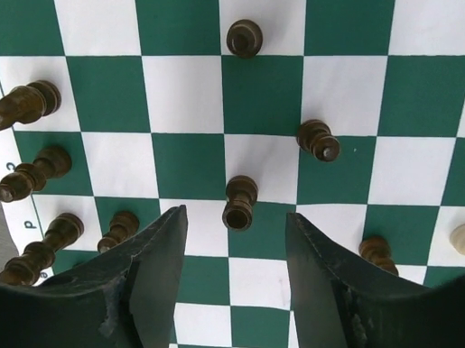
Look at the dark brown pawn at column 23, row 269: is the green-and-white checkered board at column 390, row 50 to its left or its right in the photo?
right

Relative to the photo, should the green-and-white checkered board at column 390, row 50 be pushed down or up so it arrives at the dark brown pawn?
down

